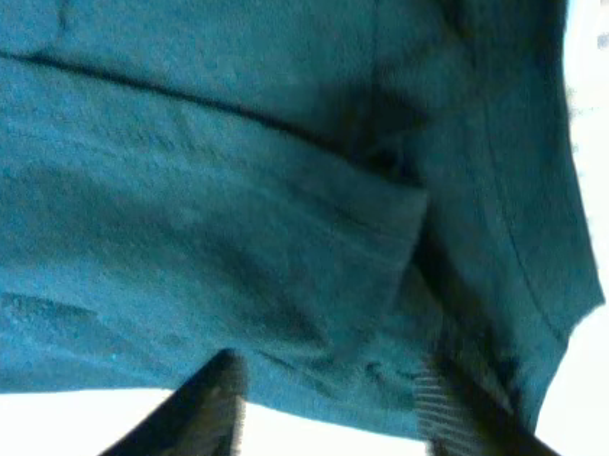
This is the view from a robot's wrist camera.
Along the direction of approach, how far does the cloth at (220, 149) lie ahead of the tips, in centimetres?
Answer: Looks like 3.7 cm.
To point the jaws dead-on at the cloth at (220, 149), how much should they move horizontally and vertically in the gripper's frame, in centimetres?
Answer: The gripper should go 2.6 cm to the left and 3.6 cm up.
